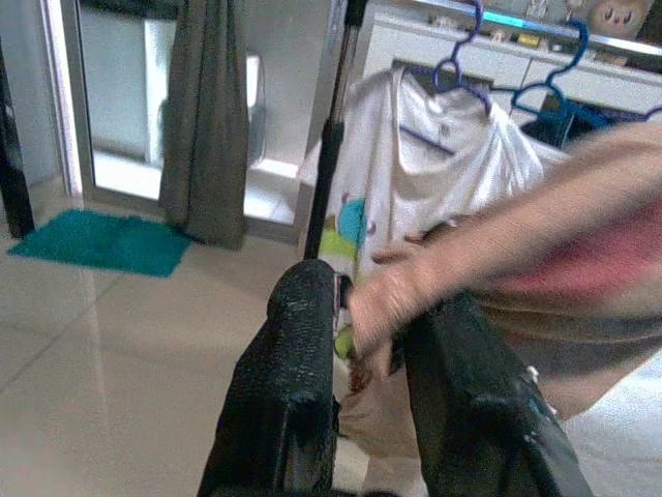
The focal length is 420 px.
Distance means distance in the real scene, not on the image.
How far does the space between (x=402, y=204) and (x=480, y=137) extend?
0.15 m

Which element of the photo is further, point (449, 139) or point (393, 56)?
point (393, 56)

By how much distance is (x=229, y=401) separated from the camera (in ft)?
0.21

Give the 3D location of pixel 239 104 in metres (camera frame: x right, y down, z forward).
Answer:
(-0.282, -0.435, 1.248)

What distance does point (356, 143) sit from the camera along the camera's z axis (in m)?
0.65

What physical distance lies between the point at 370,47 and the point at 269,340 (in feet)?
3.18

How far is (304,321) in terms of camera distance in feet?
0.23

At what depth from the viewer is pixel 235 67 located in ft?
3.94

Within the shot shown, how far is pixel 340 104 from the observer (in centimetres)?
53.4

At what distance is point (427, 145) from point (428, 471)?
0.54 m

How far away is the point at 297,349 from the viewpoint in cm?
6.5

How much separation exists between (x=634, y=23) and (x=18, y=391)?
1723mm

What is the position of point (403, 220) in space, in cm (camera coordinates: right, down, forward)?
(10.1, -4.3, 61.2)

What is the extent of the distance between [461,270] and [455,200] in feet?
1.59

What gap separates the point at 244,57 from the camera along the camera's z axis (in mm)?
1193

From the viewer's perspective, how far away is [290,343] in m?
0.07

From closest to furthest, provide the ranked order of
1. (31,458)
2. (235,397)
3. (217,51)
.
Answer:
1. (235,397)
2. (31,458)
3. (217,51)

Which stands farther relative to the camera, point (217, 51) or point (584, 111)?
point (217, 51)

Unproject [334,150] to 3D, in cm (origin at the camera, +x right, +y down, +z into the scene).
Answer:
(0.1, -13.4, 56.8)

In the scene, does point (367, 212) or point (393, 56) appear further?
point (393, 56)

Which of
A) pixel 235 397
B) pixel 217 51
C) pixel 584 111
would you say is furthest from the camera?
pixel 217 51

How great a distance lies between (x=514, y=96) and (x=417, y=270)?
56.8cm

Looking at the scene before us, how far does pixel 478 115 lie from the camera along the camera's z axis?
1.650 ft
